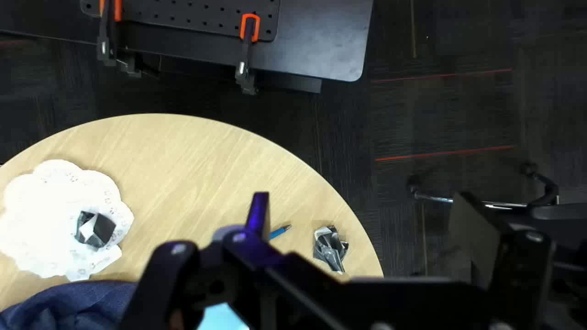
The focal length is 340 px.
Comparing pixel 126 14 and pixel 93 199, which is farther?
pixel 93 199

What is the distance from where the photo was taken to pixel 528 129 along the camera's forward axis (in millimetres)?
1497

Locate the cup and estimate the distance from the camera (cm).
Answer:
(223, 317), 60.3 cm

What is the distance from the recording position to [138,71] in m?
0.615

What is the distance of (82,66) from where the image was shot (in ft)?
4.305

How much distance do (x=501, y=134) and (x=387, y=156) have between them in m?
0.514

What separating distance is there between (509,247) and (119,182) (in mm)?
650

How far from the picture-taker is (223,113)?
1400 mm

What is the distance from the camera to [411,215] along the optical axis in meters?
1.557

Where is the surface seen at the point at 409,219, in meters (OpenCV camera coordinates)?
(0.524, 0.250, 1.561)

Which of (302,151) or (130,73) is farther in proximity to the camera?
(302,151)

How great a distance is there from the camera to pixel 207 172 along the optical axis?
0.635m

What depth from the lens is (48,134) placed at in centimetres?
133.6

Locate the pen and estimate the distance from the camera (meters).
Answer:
(278,231), 0.652 meters

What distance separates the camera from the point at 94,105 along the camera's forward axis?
1339 millimetres

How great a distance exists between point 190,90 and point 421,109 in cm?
97.7

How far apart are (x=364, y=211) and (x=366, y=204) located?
0.111 feet

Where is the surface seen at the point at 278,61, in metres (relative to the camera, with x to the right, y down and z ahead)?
(-0.031, -0.179, 0.573)

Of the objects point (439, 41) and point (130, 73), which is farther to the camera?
point (439, 41)
